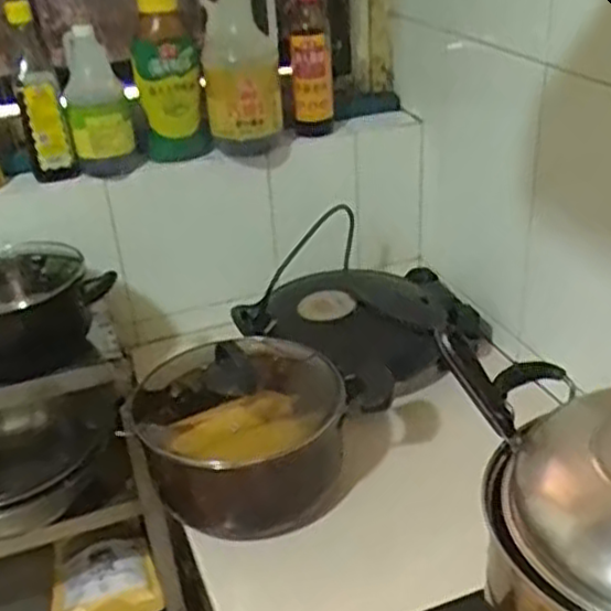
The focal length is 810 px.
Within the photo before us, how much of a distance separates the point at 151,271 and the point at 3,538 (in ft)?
1.395

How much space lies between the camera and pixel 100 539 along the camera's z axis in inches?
49.50

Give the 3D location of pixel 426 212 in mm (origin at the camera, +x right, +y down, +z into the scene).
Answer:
(197, -151, 1319)

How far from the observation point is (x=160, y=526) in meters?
1.180

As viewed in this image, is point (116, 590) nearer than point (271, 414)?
No

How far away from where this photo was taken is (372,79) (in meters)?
1.323

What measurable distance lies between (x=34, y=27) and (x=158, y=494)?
659 mm

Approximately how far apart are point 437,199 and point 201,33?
446mm

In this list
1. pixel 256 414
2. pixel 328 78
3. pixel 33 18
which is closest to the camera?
pixel 256 414

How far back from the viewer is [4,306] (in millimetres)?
1024

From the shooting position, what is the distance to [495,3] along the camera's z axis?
1203mm

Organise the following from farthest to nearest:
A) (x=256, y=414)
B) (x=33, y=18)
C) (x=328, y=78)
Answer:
(x=328, y=78) > (x=33, y=18) > (x=256, y=414)

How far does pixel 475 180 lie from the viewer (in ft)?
4.239

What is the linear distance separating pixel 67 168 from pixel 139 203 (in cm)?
10.8

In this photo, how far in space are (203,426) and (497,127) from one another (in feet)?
2.177

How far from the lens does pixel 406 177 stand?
1.295 metres

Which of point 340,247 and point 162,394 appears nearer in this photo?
point 162,394

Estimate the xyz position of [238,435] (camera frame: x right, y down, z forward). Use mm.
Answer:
(-78, 151, 933)

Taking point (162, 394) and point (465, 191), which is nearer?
point (162, 394)

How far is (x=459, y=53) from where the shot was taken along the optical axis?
1248mm

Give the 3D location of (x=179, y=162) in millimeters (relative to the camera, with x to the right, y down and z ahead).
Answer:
(-181, -204, 1169)

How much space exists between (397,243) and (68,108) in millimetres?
548

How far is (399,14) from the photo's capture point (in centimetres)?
127.8
